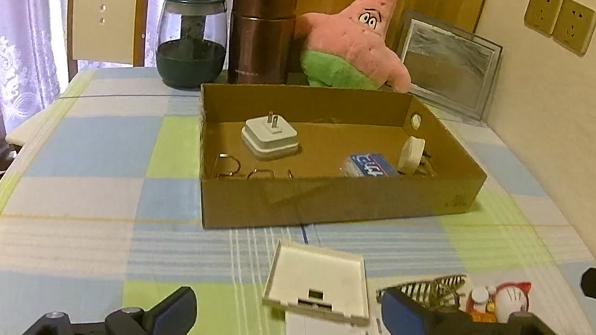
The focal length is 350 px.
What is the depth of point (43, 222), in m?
0.308
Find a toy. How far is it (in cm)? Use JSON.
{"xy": [345, 52], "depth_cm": 53.8}
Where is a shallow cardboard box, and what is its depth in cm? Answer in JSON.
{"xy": [337, 124], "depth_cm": 53.3}
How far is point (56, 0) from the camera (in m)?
1.033
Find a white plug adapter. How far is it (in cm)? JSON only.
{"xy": [269, 137], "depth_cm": 43.2}
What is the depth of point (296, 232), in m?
0.363
